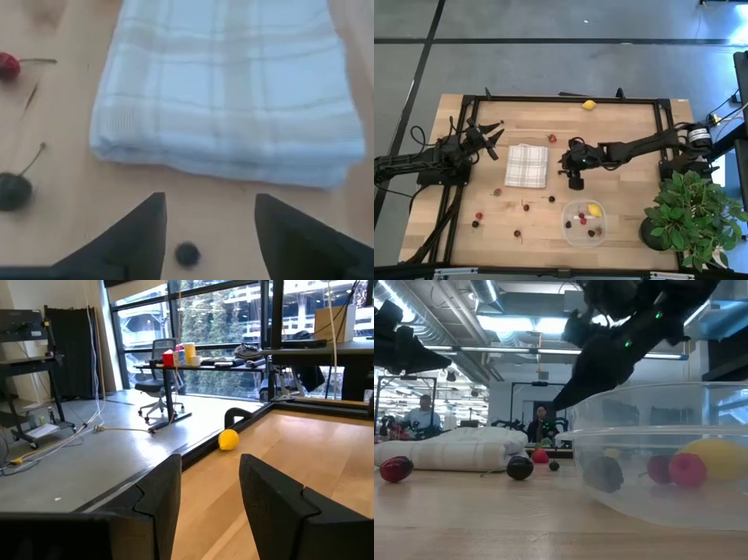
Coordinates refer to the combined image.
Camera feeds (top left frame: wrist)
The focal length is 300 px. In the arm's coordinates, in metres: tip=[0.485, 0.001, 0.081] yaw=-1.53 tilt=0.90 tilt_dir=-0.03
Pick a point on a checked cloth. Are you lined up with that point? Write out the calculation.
Checked cloth: pixel (228, 86)
Spot straight below the gripper: (182, 263)
Gap right in the picture ≈ 0.027 m
Gap up in the picture ≈ 0.106 m
Picture right, in the arm's axes = (cos(yaw), sin(yaw)) = (cos(-1.53), sin(-1.53)) = (0.041, -0.999)
Picture up, in the arm's axes = (-sin(yaw), cos(yaw)) = (0.999, 0.041)
Move = gap right · picture right + gap up · picture up = 0.027 · (0.041, -0.999) + 0.106 · (0.999, 0.041) = (0.107, -0.023) m
Goal = tip + move = (0.485, 0.001) + (0.107, -0.023) = (0.592, -0.022) m
Length of the move = √(0.107² + (-0.023)²) = 0.109 m
Lined up (within 0.02 m)? 0.109 ≥ 0.02, so no
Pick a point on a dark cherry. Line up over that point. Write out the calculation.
Dark cherry: pixel (10, 192)
Spot straight below the gripper: (182, 263)
Gap right in the picture ≈ -0.104 m
Gap up in the picture ≈ 0.034 m
Picture right, in the arm's axes = (cos(yaw), sin(yaw)) = (cos(-1.53), sin(-1.53)) = (0.041, -0.999)
Picture up, in the arm's axes = (-sin(yaw), cos(yaw)) = (0.999, 0.041)
Move = gap right · picture right + gap up · picture up = -0.104 · (0.041, -0.999) + 0.034 · (0.999, 0.041) = (0.030, 0.105) m
Goal = tip + move = (0.485, 0.001) + (0.030, 0.105) = (0.515, 0.106) m
Length of the move = √(0.030² + 0.105²) = 0.109 m
Lined up already (within 0.02 m)? 0.109 ≥ 0.02, so no
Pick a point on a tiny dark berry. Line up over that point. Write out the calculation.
Tiny dark berry: pixel (187, 255)
Spot straight below the gripper: (182, 263)
Gap right in the picture ≈ 0.003 m
Gap up in the picture ≈ 0.004 m
Picture right, in the arm's axes = (cos(yaw), sin(yaw)) = (cos(-1.53), sin(-1.53)) = (0.041, -0.999)
Picture up, in the arm's axes = (-sin(yaw), cos(yaw)) = (0.999, 0.041)
Move = gap right · picture right + gap up · picture up = 0.003 · (0.041, -0.999) + 0.004 · (0.999, 0.041) = (0.004, -0.003) m
Goal = tip + move = (0.485, 0.001) + (0.004, -0.003) = (0.489, -0.002) m
Length of the move = √(0.004² + (-0.003)²) = 0.005 m
Lined up already (within 0.02 m)? 0.005 < 0.02, so yes
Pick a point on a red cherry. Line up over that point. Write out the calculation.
Red cherry: pixel (1, 63)
Spot straight below the gripper: (182, 263)
Gap right in the picture ≈ -0.138 m
Gap up in the picture ≈ 0.135 m
Picture right, in the arm's axes = (cos(yaw), sin(yaw)) = (cos(-1.53), sin(-1.53)) = (0.041, -0.999)
Picture up, in the arm's axes = (-sin(yaw), cos(yaw)) = (0.999, 0.041)
Move = gap right · picture right + gap up · picture up = -0.138 · (0.041, -0.999) + 0.135 · (0.999, 0.041) = (0.129, 0.143) m
Goal = tip + move = (0.485, 0.001) + (0.129, 0.143) = (0.614, 0.144) m
Length of the move = √(0.129² + 0.143²) = 0.193 m
Lined up already (within 0.02 m)? 0.193 ≥ 0.02, so no
